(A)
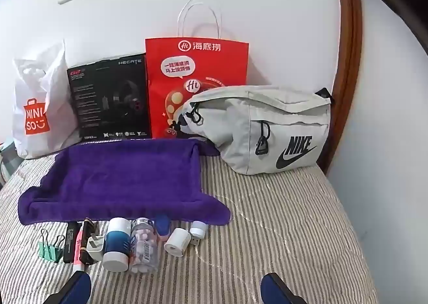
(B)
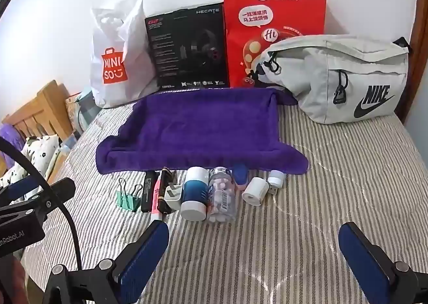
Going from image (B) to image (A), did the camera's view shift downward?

no

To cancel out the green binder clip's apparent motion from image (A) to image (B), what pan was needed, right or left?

right

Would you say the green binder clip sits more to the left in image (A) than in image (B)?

yes

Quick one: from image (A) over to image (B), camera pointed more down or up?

down

